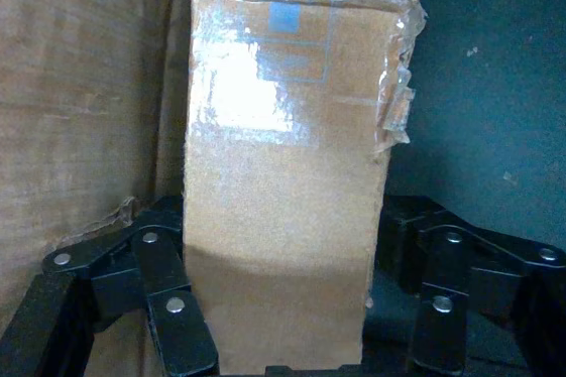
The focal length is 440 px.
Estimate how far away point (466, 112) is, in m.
0.236
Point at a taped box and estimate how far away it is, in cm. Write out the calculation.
Pixel: (287, 173)
Edges: (185, 141), (389, 150)
Span in the image = sqrt((389 - 185)^2 + (150 - 141)^2) = 204 px
Physical span ≈ 5.4 cm
Depth = focal length * physical span / span in the image = 440 * 5.4 / 204 = 11.6 cm
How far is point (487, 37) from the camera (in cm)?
23.0
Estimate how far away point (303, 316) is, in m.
0.125
